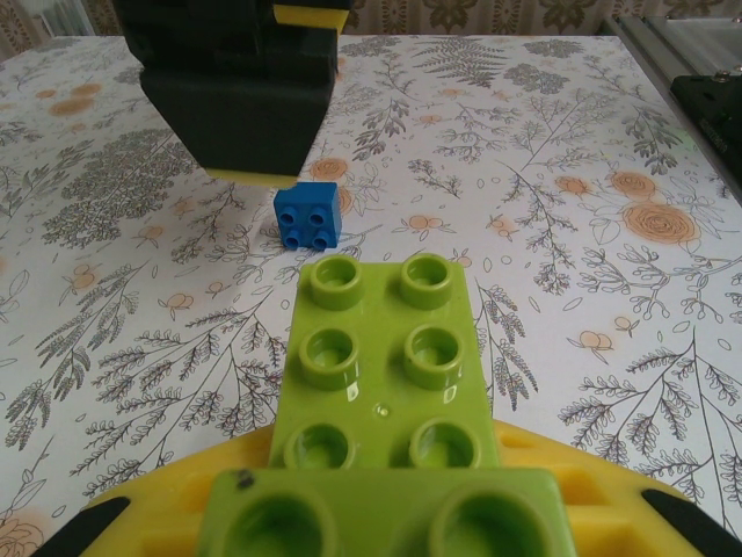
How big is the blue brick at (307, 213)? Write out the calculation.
Actual size ≈ 3.6 cm
Edges: (307, 182), (307, 247)
Size in pixels = 247 - 182 = 65 px
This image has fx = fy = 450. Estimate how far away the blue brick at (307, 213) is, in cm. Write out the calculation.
Depth = focal length × actual size / size in pixels = 450 × 3.6 / 65 = 24.9 cm
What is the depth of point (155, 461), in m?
0.171
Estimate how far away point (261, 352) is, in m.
0.207
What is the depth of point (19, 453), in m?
0.176
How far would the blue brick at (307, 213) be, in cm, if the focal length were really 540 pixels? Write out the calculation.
Depth = focal length × actual size / size in pixels = 540 × 3.6 / 65 = 29.9 cm
